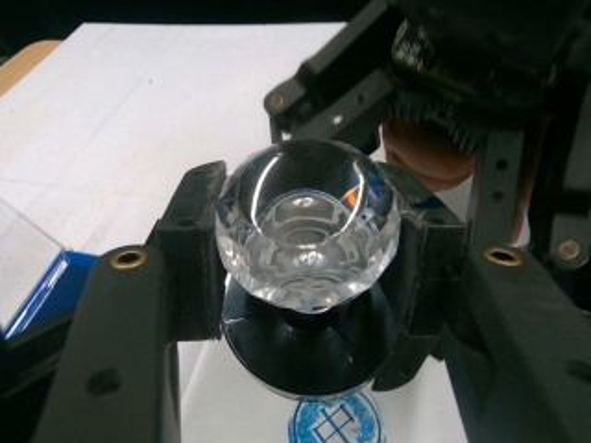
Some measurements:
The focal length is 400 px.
| depth to pixel <174, 239> | 0.079 metres. |
| depth to pixel <222, 150> | 0.320 metres. |
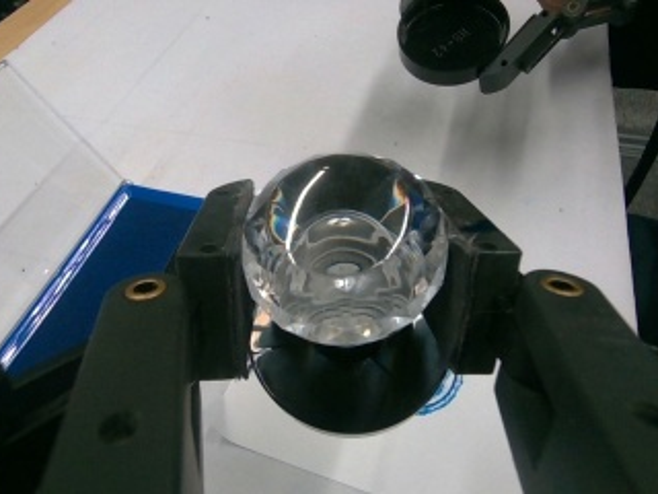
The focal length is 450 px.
| depth to pixel <342, 476> | 0.176 metres. |
| depth to pixel <547, 264> | 0.231 metres. |
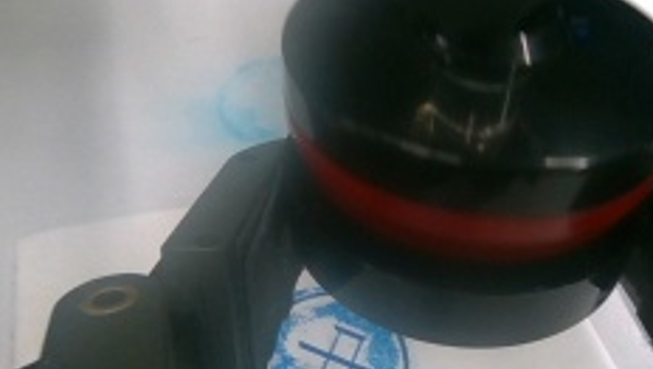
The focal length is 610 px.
| depth to pixel <18, 280> | 0.171 metres. |
| depth to pixel <330, 269> | 0.090 metres. |
